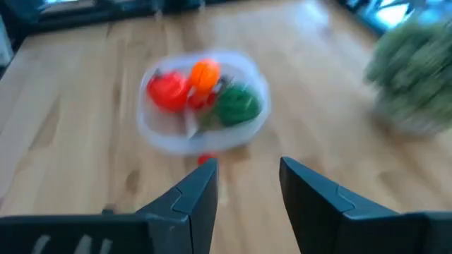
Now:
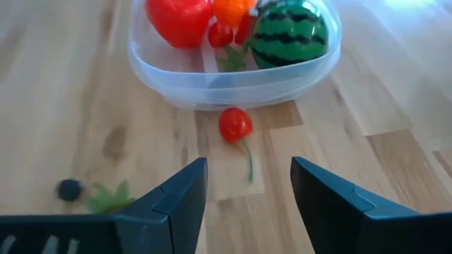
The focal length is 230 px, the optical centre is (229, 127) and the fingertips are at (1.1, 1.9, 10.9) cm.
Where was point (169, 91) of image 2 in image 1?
[164, 145]
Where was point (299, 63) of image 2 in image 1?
[244, 121]
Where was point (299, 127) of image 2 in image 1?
[250, 161]
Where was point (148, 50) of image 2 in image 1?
[150, 118]
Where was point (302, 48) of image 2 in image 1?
[244, 113]
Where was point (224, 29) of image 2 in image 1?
[198, 99]
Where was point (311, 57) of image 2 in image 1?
[250, 117]
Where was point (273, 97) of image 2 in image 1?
[231, 142]
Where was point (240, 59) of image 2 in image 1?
[210, 117]
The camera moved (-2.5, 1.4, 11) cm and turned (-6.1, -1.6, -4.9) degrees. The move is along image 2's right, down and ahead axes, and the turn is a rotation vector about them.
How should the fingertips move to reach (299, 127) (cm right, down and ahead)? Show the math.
Match in image 1: (250, 161)
Lens distortion: small
Without the rotation = (250, 161) rotated by (6.1, 1.6, 4.9) degrees = (254, 138)
Parallax in x = 254 − 299 = -45 px
Pixels from centre = 254 − 229 = 25 px
Depth = (focal length × move right − pixels from centre × move ahead) ÷ parallax = (230 × (-2.5) − 25 × 11) ÷ (-45) = (-575 − 275) ÷ (-45) = -850 ÷ (-45) = 18.9 cm
Right of the camera = (x − centre x) × depth ÷ focal length = (299 − 229) × 18.9 ÷ 230 = 5.8 cm
Down from the camera = (y − centre y) × depth ÷ focal length = (127 − 127) × 18.9 ÷ 230 = 0.0 cm
From the fingertips = (right, down, depth) − fingertips = (5.8, 0.0, 18.9) − (1.1, 1.9, 10.9) = (4.7, -1.9, 8.0) cm
Between the fingers? no
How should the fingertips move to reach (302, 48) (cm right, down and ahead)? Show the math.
Match in image 1: (244, 113)
Lens distortion: small
Without the rotation = (244, 113) rotated by (6.1, 1.6, 4.9) degrees = (253, 90)
Parallax in x = 253 − 302 = -49 px
Pixels from centre = 253 − 229 = 24 px
Depth = (focal length × move right − pixels from centre × move ahead) ÷ parallax = (230 × (-2.5) − 24 × 11) ÷ (-49) = (-575 − 264) ÷ (-49) = -839 ÷ (-49) = 17.1 cm
Right of the camera = (x − centre x) × depth ÷ focal length = (302 − 229) × 17.1 ÷ 230 = 5.4 cm
Down from the camera = (y − centre y) × depth ÷ focal length = (48 − 127) × 17.1 ÷ 230 = -5.9 cm
From the fingertips = (right, down, depth) − fingertips = (5.4, -5.9, 17.1) − (1.1, 1.9, 10.9) = (4.3, -7.8, 6.2) cm
Between the fingers? no
